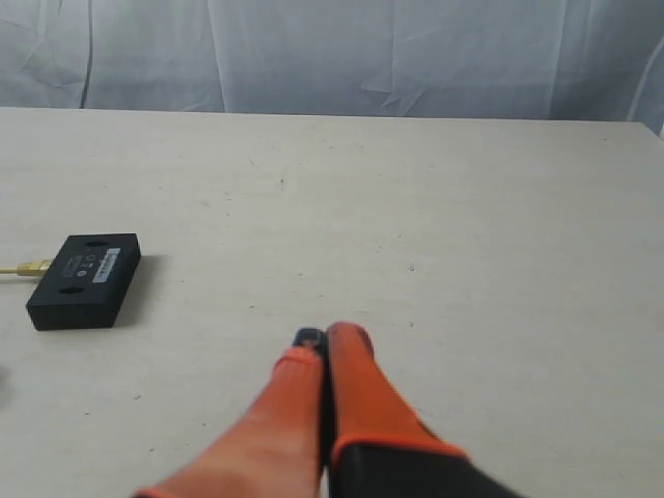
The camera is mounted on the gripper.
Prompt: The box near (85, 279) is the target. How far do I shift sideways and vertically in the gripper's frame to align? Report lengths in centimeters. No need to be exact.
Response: left by 17; down by 9

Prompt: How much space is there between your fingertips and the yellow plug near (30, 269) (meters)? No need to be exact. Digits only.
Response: 0.35

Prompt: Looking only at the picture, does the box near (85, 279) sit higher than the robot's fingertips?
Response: yes

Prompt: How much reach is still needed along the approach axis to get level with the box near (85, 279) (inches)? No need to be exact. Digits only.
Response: 9

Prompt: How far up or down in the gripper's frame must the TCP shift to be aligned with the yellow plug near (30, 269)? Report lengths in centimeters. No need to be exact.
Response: down by 9

